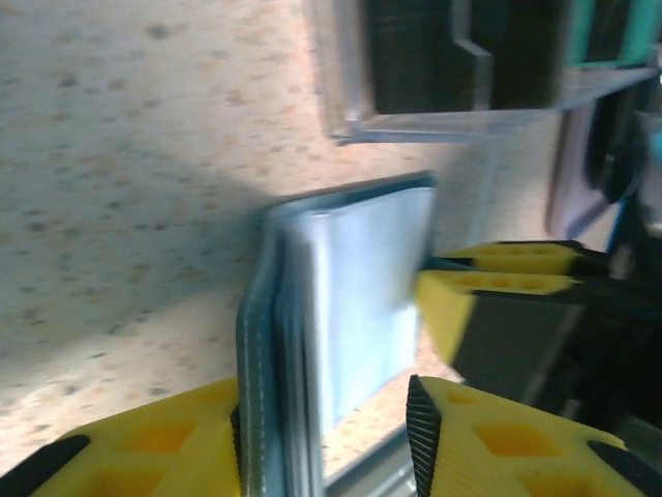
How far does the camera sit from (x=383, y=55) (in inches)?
4.97

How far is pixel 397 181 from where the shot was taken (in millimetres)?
170

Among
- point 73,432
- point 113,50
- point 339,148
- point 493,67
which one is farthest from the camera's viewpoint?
point 339,148

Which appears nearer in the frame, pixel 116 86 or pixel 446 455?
pixel 446 455

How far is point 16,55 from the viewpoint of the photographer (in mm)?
77

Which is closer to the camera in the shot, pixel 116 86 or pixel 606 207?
pixel 116 86

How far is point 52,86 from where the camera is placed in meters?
0.08

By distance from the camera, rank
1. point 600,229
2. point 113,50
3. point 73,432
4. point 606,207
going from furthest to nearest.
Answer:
point 600,229
point 606,207
point 113,50
point 73,432

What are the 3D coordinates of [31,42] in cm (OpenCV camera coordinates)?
(-5.8, -4.0, 7.8)

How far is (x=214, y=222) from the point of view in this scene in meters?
0.12

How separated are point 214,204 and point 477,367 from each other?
0.12 metres

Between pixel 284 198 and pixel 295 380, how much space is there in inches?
2.33

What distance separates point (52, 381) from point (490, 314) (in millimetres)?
139

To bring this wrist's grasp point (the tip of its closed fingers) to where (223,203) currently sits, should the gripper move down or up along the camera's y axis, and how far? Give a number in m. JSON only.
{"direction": "up", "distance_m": 0.047}

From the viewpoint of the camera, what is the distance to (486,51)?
0.11 metres

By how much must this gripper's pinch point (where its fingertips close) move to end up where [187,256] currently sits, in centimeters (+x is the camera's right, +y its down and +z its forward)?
(-4.2, -3.2, 2.1)

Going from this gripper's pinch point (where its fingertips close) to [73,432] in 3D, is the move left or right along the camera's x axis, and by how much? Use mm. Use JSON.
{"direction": "left", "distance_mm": 43}

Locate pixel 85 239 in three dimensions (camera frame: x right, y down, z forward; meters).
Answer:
(-0.058, -0.002, 0.095)

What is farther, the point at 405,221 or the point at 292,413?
the point at 405,221

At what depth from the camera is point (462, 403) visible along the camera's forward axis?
7.4 cm

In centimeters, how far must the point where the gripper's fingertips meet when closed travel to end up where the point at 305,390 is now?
1.2

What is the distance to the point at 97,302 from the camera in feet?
0.33

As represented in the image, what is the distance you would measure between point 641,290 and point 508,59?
97 mm

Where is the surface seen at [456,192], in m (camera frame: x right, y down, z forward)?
(0.065, -0.029, 0.207)

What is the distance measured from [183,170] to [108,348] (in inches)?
2.02

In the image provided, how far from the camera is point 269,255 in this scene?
12.9 cm

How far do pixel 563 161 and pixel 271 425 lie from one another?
0.948ft
